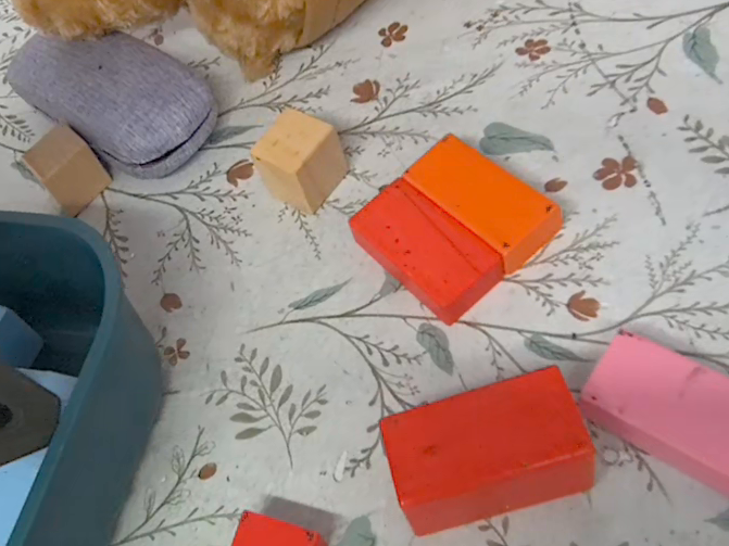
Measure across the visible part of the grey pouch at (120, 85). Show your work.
Physical size ≈ 5.8 cm
Edges: (82, 135), (152, 45)
Size in pixels = sqrt((152 - 82)^2 + (135 - 45)^2) = 114 px
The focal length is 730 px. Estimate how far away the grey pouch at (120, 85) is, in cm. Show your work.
Distance = focal length * physical size / size in pixels = 730 * 5.8 / 114 = 37.1 cm
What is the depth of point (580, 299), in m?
0.271
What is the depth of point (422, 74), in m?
0.364
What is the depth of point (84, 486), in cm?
25.7
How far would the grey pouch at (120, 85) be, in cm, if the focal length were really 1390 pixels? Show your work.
Distance = focal length * physical size / size in pixels = 1390 * 5.8 / 114 = 70.7 cm
